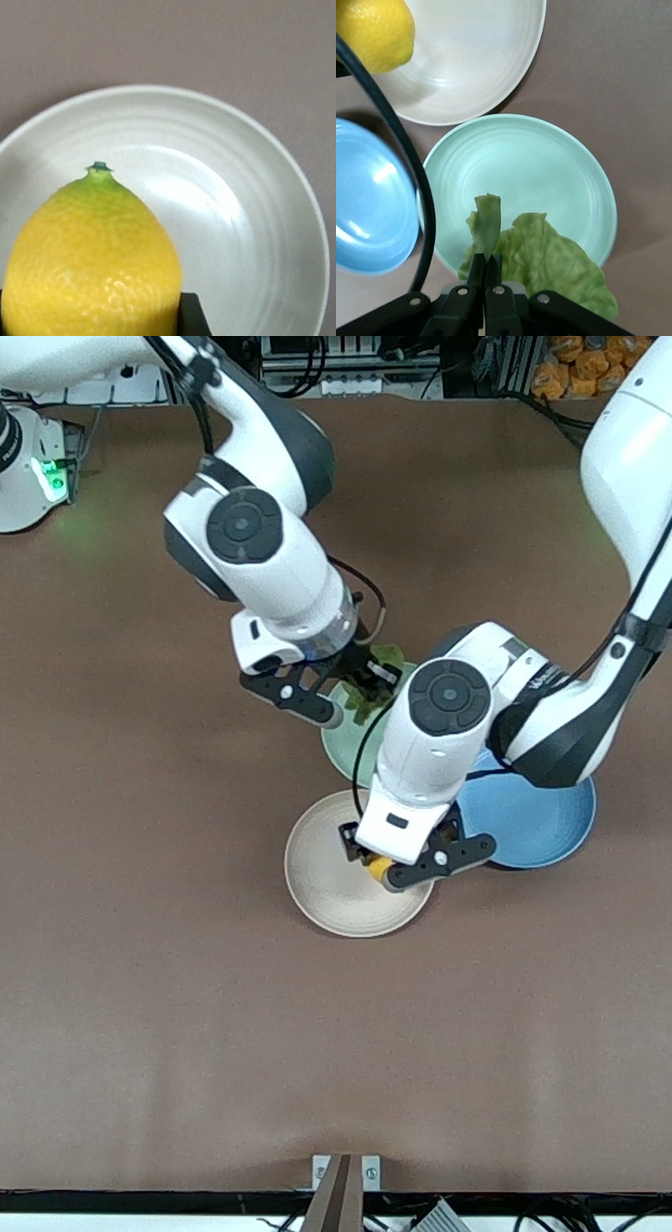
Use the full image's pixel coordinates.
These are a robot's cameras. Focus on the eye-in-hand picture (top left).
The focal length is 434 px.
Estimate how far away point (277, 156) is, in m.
0.224
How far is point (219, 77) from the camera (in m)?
0.236
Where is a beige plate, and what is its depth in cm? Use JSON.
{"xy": [248, 224], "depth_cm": 23.5}
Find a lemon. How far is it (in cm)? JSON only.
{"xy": [91, 291], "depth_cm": 12.0}
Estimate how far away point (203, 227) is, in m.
0.233
